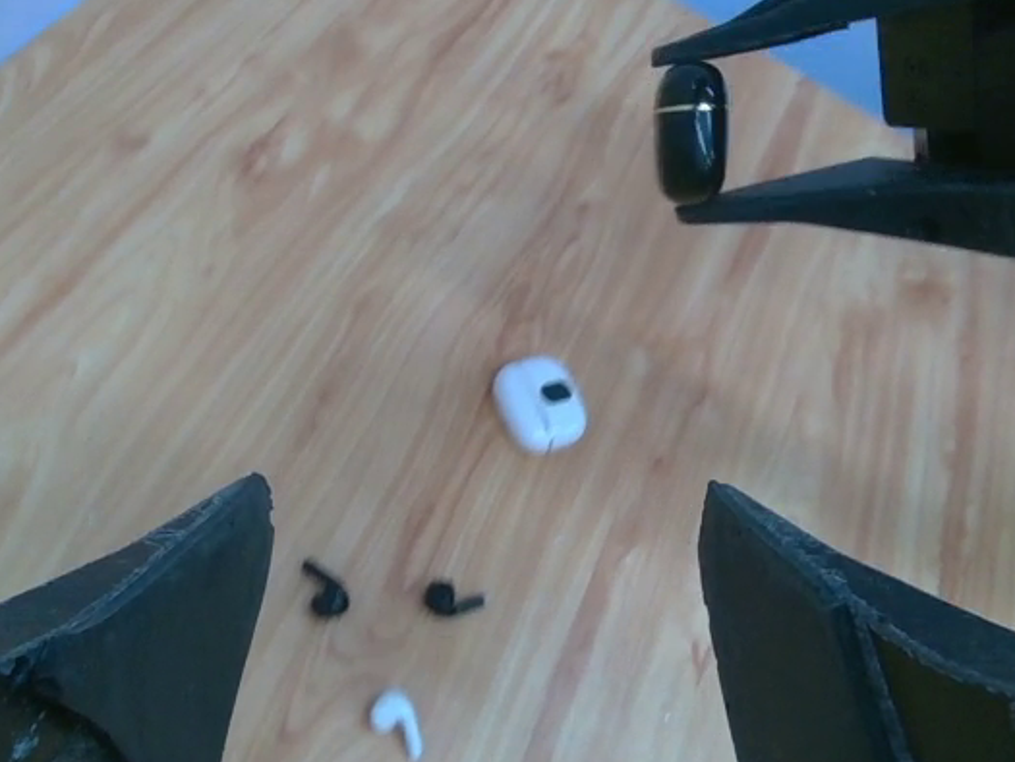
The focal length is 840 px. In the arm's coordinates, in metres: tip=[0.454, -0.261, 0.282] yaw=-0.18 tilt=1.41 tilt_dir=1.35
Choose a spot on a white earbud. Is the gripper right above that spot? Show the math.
White earbud: at (393, 714)
Where the gripper would land: (339, 719)
Gap right in the picture: about 0.023 m
Gap up in the picture: about 0.001 m
Picture right, in the arm's axes = (cos(yaw), sin(yaw)) = (cos(-0.18), sin(-0.18)) = (0.984, -0.179)
Picture up, in the arm's axes = (-sin(yaw), cos(yaw)) = (0.179, 0.984)
Move = gap right * picture right + gap up * picture up = 0.023 * (0.984, -0.179) + 0.001 * (0.179, 0.984) = (0.023, -0.003) m
Target = tip + move = (0.454, -0.261) + (0.023, -0.003) = (0.477, -0.264) m
Distance to move = sqrt(0.023^2 + (-0.003)^2) = 0.023 m
Lined up (within 0.02 m)? 0.023 >= 0.02, so no
